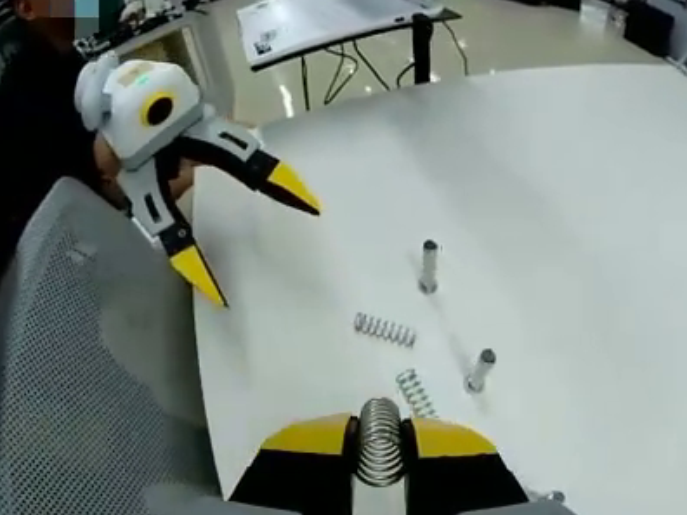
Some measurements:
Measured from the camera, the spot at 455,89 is 54 cm away.
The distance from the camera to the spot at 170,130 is 24 cm.
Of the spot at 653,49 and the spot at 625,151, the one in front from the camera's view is the spot at 625,151.
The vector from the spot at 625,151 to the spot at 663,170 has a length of 7 cm.
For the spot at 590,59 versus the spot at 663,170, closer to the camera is the spot at 663,170.
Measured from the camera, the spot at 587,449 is 20 cm away.
